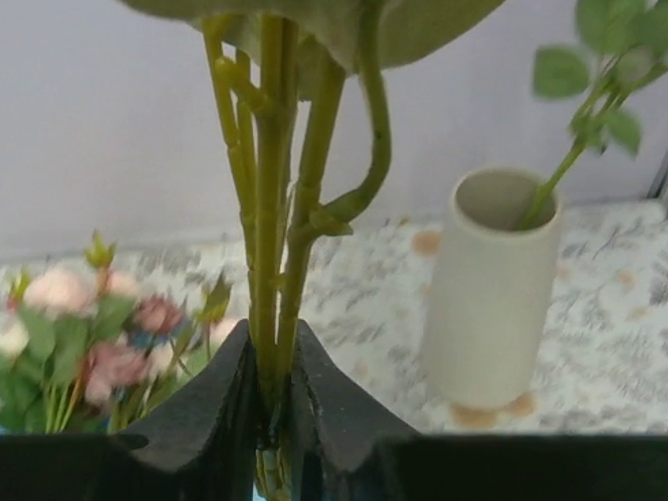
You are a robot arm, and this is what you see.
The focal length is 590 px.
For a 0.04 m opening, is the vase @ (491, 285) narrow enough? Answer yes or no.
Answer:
No.
